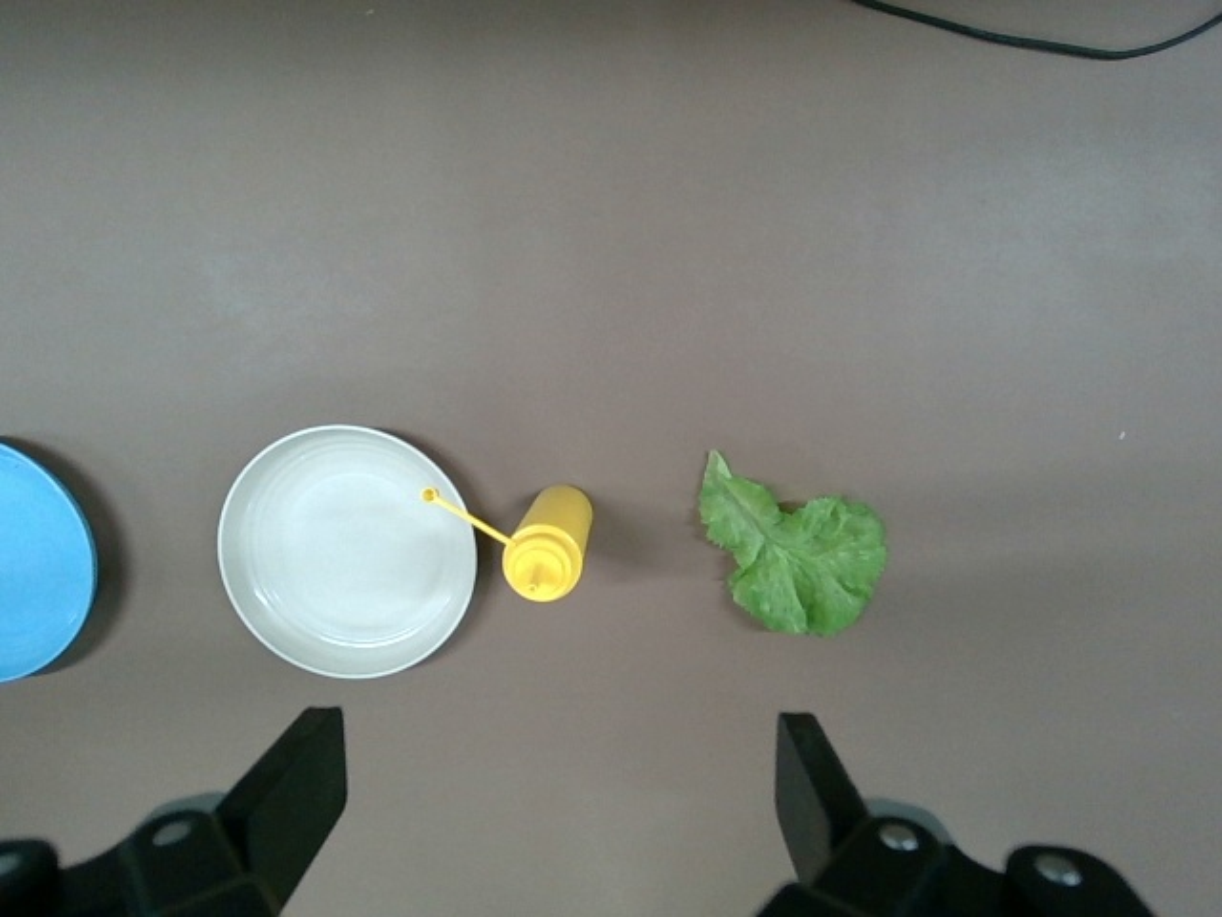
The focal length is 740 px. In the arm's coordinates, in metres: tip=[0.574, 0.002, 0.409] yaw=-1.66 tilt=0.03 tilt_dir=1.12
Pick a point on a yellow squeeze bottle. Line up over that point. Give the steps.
Yellow squeeze bottle: pixel (545, 553)
Spot straight below the gripper: (612, 483)
Offset right in the image ≈ -0.035 m
Offset up in the image ≈ -0.020 m
Image right, in the arm's axes = (cos(yaw), sin(yaw)) = (cos(-1.66), sin(-1.66)) = (-0.089, -0.996)
Image up, in the arm's axes = (-sin(yaw), cos(yaw)) = (0.996, -0.089)
Move = offset right * image right + offset up * image up = -0.035 * (-0.089, -0.996) + (-0.020) * (0.996, -0.089) = (-0.017, 0.037) m
Target = tip + move = (0.574, 0.002) + (-0.017, 0.037) = (0.557, 0.039) m
Length of the move = sqrt((-0.017)^2 + 0.037^2) = 0.041 m
Lined up already (within 0.02 m)? 0.041 >= 0.02, so no
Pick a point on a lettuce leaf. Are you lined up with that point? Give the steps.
Lettuce leaf: pixel (812, 562)
Spot straight below the gripper: (612, 483)
Offset right in the image ≈ 0.153 m
Offset up in the image ≈ -0.061 m
Image right, in the arm's axes = (cos(yaw), sin(yaw)) = (cos(-1.66), sin(-1.66)) = (-0.089, -0.996)
Image up, in the arm's axes = (-sin(yaw), cos(yaw)) = (0.996, -0.089)
Move = offset right * image right + offset up * image up = 0.153 * (-0.089, -0.996) + (-0.061) * (0.996, -0.089) = (-0.074, -0.147) m
Target = tip + move = (0.574, 0.002) + (-0.074, -0.147) = (0.500, -0.145) m
Length of the move = sqrt((-0.074)^2 + (-0.147)^2) = 0.165 m
Lined up (within 0.02 m)? 0.165 >= 0.02, so no
